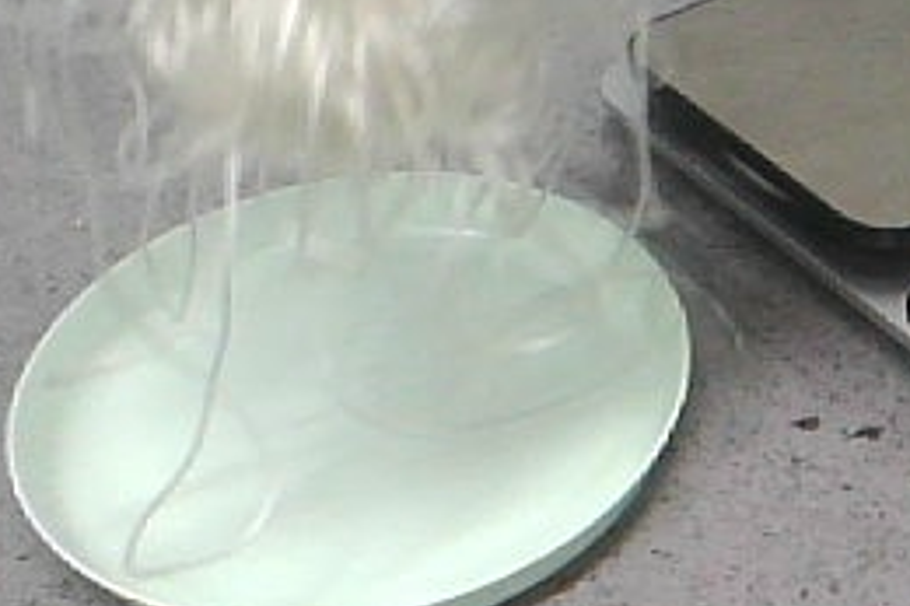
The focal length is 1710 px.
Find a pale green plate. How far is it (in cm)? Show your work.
Location: (449, 376)
Opposite edges: (12, 409), (680, 409)
Apparent size = 680 - 12 = 668 px
Actual size ~ 17.9 cm
Depth = focal length * actual size / apparent size = 1710 * 17.9 / 668 = 45.8 cm
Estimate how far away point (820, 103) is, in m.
0.522
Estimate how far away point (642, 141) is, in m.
0.553
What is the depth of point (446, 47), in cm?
35.8
